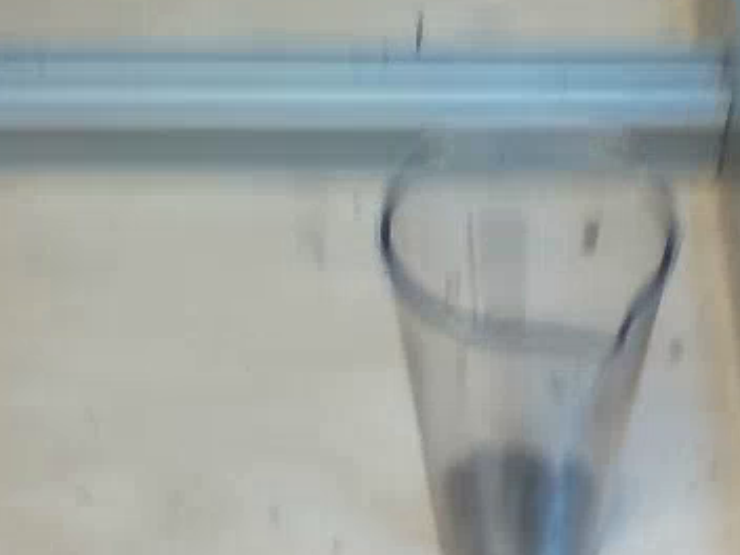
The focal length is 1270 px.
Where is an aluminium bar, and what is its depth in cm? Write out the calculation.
Position in the image: (32, 106)
Edges: (272, 50), (272, 164)
Size in pixels = 164 - 50 = 114 px
Actual size ~ 3.1 cm
Distance = focal length * actual size / size in pixels = 1270 * 3.1 / 114 = 34.5 cm
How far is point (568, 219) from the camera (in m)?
0.242
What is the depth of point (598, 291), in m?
0.251
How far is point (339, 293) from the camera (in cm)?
34.9
